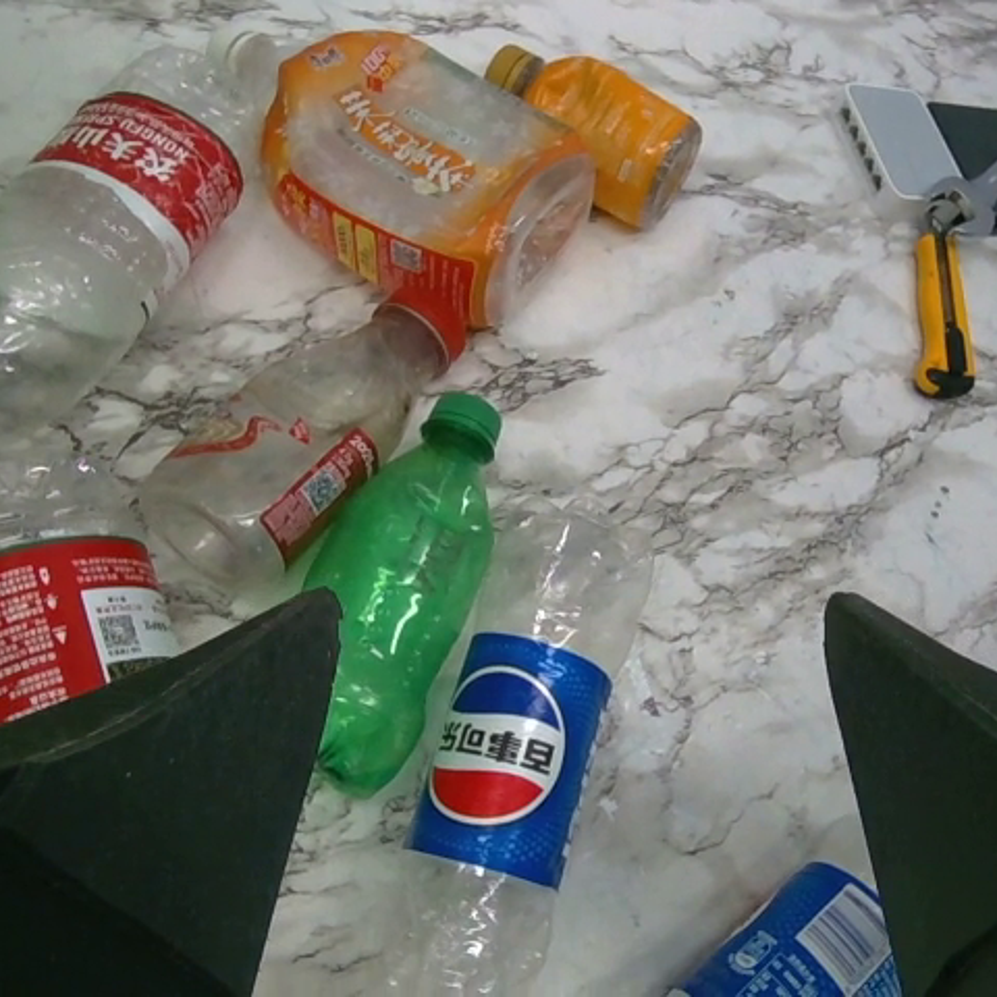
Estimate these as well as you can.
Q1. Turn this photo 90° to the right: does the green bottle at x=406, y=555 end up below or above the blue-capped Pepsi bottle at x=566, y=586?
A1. above

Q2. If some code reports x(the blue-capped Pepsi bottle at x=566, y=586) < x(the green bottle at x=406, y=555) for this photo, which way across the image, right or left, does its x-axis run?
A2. left

